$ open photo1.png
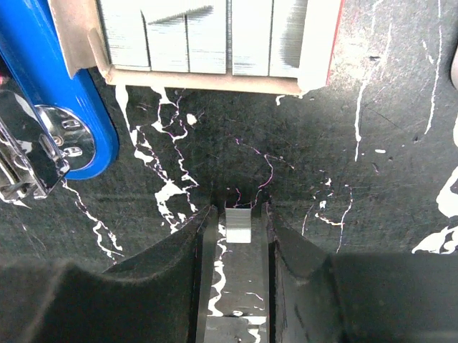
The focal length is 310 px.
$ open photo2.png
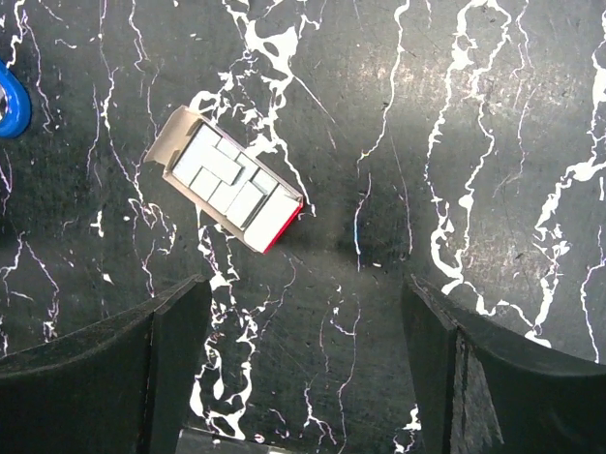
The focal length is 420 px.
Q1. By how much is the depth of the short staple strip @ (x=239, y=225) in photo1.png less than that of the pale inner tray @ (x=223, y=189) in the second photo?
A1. 7.6 centimetres.

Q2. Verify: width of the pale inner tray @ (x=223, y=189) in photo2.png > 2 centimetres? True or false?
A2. True.

